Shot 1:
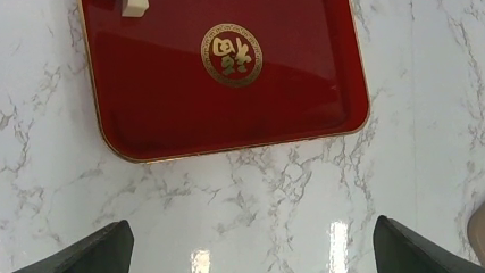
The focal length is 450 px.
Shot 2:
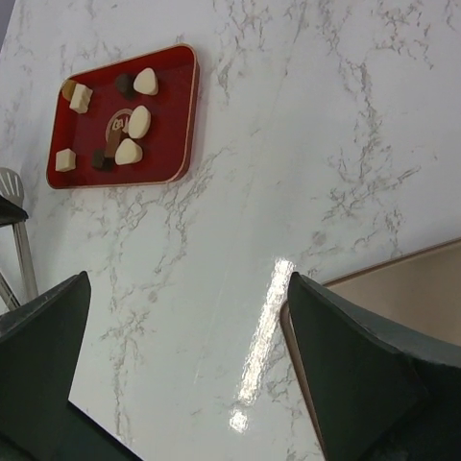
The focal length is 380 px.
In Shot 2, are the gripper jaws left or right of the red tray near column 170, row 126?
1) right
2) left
1
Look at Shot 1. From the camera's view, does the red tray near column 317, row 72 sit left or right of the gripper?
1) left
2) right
2
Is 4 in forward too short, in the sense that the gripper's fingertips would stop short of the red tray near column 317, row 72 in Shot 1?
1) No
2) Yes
2
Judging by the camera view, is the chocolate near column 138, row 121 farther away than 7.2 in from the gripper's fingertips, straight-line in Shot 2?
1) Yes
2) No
1
